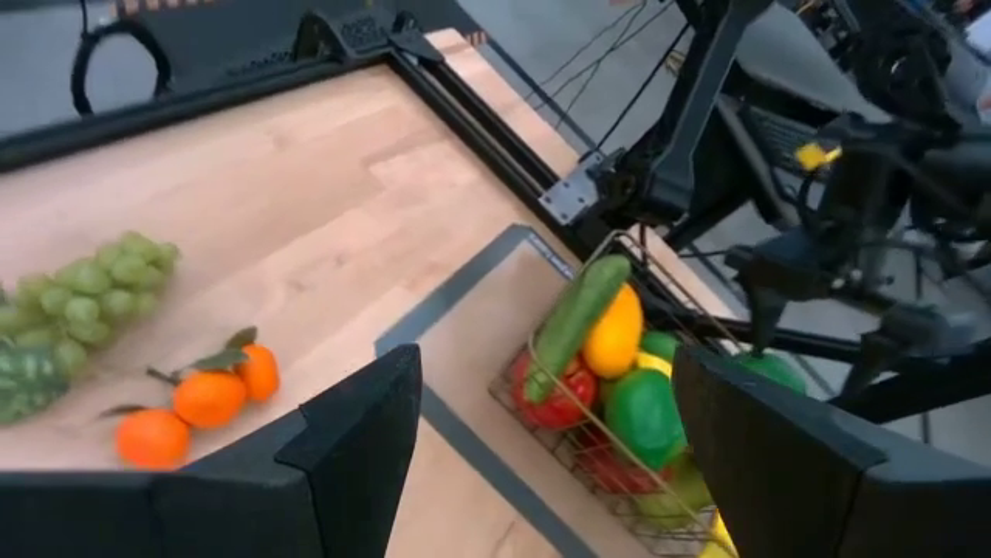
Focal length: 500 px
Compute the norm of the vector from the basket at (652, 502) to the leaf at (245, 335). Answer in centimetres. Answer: roughly 38.7 centimetres
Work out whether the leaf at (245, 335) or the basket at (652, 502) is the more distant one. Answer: The basket is the more distant one.
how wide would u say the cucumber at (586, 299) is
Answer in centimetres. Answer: Somewhere near 3.7 centimetres.
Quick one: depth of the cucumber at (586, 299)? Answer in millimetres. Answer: The camera is 453 millimetres from the cucumber at (586, 299).
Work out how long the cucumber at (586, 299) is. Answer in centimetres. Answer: Around 15.8 centimetres long.
